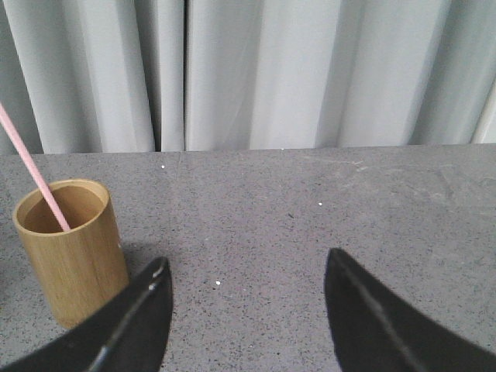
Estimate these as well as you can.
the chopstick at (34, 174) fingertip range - 12 inches.
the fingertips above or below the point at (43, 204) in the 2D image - Below.
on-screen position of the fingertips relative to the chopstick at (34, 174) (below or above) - Below.
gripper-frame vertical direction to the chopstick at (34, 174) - Down.
